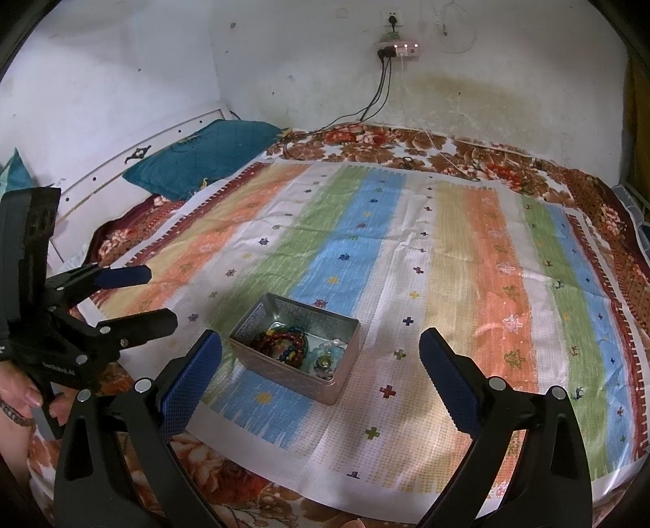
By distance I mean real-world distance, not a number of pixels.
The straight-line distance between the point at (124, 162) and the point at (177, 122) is 34.3 cm.
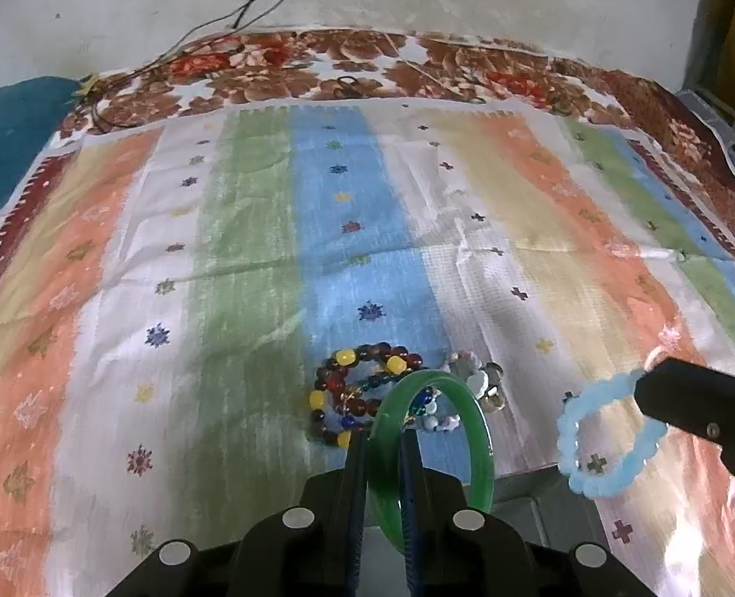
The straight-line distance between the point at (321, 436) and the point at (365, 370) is 6.4 cm.
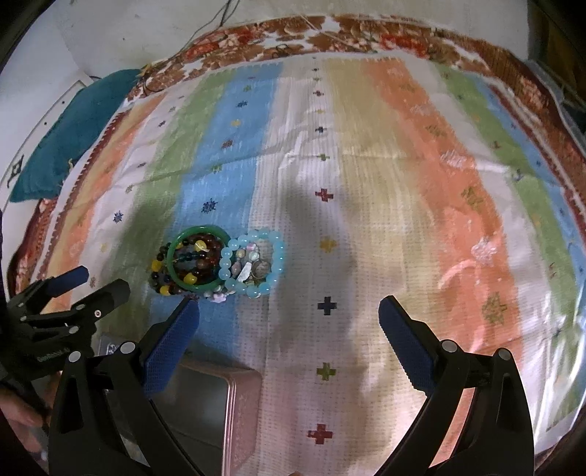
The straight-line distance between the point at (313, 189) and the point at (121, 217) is 30.2 cm.
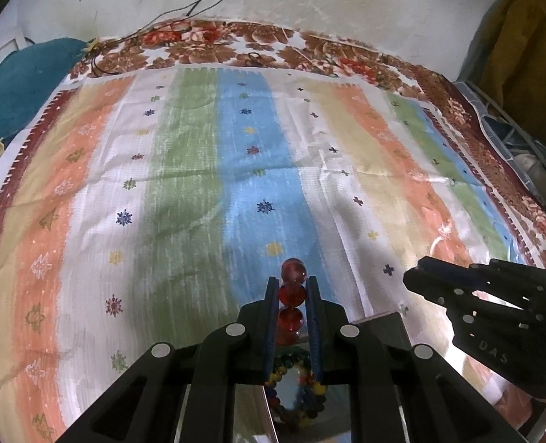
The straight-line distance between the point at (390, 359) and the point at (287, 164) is 33.1 cm.
